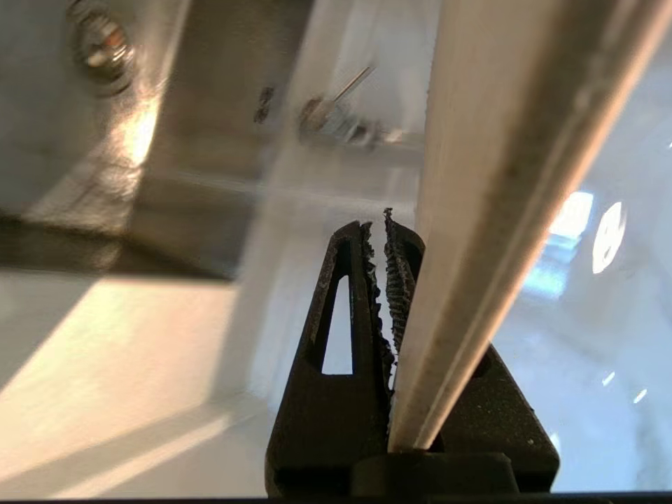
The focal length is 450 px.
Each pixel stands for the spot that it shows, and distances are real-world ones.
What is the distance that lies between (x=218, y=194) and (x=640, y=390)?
2.011 ft

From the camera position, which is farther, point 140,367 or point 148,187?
point 148,187

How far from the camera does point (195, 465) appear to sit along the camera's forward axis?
0.470 meters

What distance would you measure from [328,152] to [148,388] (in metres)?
0.429

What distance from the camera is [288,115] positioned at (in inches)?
25.40

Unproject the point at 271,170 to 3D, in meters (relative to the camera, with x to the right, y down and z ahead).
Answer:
(-0.094, -0.116, 0.643)

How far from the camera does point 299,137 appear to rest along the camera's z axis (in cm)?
67.3

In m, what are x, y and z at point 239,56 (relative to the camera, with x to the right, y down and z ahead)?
(-0.143, -0.287, 0.661)

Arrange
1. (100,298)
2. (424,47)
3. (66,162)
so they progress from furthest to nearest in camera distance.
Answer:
(424,47)
(66,162)
(100,298)

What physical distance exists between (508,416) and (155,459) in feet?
1.539

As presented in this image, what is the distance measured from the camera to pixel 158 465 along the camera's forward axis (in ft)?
1.480

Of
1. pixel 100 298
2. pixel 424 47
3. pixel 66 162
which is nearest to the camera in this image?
pixel 100 298

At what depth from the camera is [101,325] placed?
1.318 feet

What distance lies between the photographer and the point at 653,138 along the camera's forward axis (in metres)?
0.599

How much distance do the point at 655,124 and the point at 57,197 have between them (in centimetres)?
78.1

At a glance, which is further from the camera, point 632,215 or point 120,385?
point 632,215

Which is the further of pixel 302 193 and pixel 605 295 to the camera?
pixel 302 193

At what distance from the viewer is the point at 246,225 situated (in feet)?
2.100

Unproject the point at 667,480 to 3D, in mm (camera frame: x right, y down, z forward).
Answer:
(393, 272, 529)

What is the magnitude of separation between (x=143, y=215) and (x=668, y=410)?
0.744 m

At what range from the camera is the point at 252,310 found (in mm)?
669

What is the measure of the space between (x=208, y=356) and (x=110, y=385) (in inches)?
6.48

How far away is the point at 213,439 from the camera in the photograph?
54.2 centimetres
